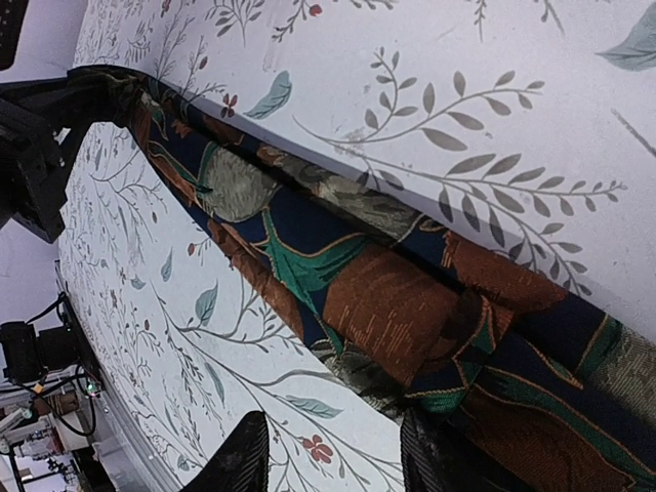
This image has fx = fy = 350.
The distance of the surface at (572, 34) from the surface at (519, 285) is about 65 mm.
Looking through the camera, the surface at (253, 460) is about 75 mm away.
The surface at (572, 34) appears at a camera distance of 62 mm.
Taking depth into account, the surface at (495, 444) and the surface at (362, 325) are 49 mm apart.
